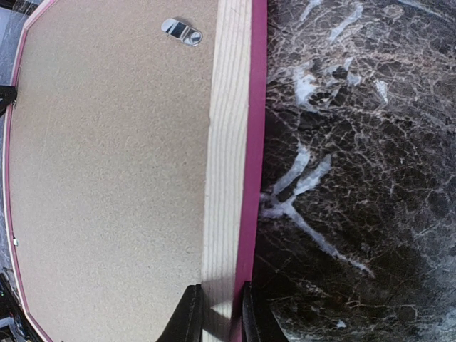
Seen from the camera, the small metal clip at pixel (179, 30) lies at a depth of 110 mm.
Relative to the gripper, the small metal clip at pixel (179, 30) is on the left.
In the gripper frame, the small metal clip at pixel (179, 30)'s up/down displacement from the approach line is 105 mm up.
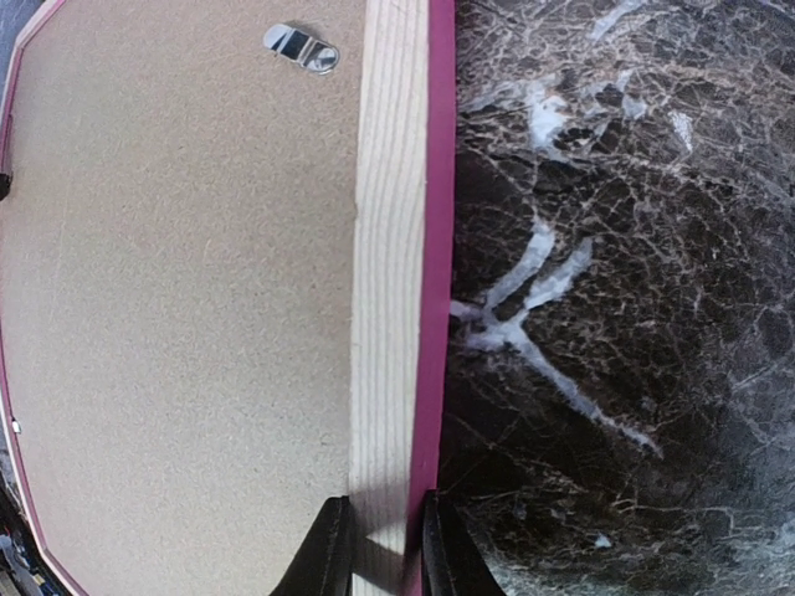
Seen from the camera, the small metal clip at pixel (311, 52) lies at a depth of 99 mm.
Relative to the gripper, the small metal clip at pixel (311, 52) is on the left.
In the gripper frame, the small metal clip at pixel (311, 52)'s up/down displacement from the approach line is 103 mm up.
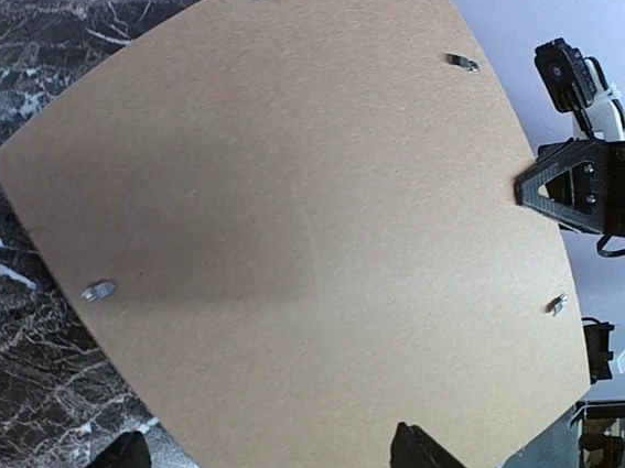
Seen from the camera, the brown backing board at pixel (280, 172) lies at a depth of 189 mm.
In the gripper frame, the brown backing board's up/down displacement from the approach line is 47 mm up.
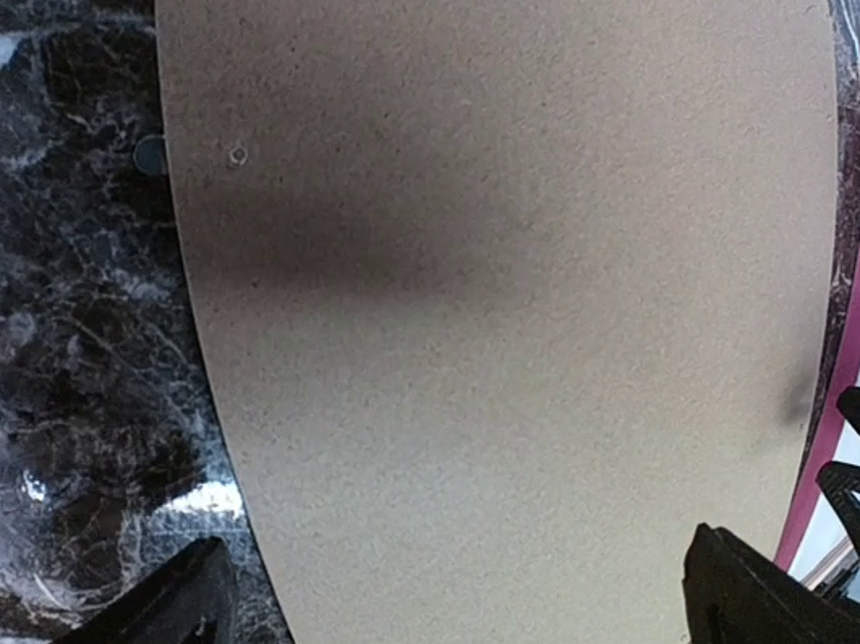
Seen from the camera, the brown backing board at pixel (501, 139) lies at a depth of 134 mm.
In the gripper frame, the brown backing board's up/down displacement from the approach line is 64 mm up.
